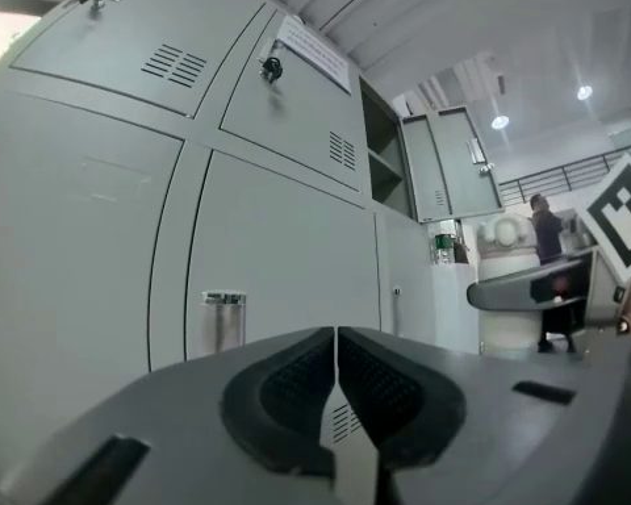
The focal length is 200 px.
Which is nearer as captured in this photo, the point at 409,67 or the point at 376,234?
the point at 376,234

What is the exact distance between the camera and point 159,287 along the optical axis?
150 mm

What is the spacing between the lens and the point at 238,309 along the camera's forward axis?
19.3cm

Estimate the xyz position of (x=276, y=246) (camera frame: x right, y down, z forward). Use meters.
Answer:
(-0.045, -0.006, 0.229)

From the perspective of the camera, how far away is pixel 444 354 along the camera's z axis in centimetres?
7.0

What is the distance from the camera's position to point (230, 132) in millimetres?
201

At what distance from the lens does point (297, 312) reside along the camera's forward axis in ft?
0.774

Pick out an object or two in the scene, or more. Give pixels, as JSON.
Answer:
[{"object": "cup", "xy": [508, 236]}]

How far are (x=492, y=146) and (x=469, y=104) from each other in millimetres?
1476

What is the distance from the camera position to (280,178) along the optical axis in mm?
242

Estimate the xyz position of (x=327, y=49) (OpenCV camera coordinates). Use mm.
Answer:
(21, -523, 358)

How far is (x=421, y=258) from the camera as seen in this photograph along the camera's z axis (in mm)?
492

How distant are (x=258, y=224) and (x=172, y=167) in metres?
0.106

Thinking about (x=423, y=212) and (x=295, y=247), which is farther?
(x=423, y=212)

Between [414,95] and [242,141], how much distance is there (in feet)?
15.444

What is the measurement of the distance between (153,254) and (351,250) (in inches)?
10.10

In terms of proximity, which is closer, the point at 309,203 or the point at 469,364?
the point at 469,364

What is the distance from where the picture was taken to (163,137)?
154 millimetres
